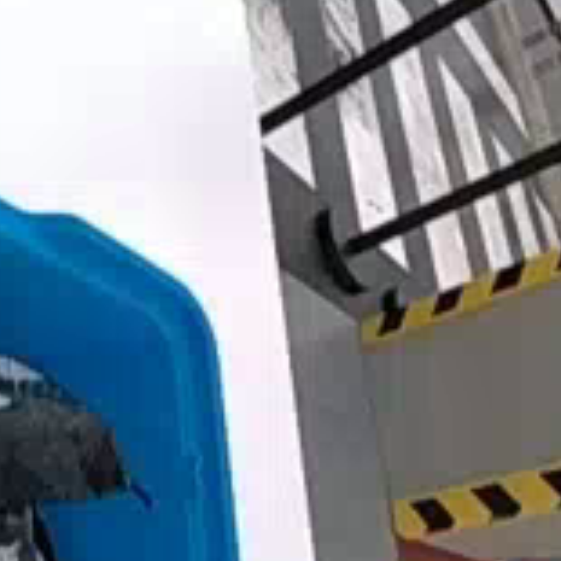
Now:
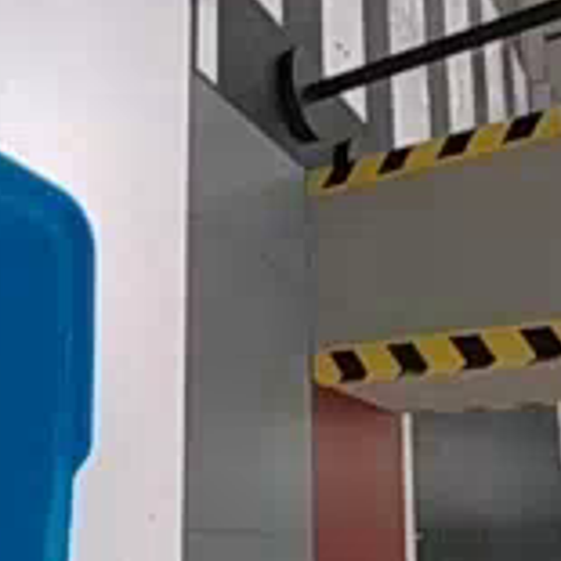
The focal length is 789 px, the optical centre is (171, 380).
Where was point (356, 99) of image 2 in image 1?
[395, 249]
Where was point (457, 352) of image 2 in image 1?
[551, 489]
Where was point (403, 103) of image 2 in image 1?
[441, 249]
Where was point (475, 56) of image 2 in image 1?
[501, 200]
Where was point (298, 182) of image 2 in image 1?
[352, 333]
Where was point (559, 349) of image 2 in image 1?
out of view
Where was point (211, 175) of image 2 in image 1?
hidden
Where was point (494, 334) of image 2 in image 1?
out of view
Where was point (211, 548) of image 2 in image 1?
out of view
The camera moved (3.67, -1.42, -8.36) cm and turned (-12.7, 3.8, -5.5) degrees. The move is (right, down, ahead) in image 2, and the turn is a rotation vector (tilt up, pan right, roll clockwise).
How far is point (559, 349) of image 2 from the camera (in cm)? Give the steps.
Same point in image 1: out of view, so can't triangulate
Depth by eye: about 207.5 cm
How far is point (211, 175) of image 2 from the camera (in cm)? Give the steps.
Same point in image 1: hidden, so can't triangulate
Depth by eye: about 212.3 cm
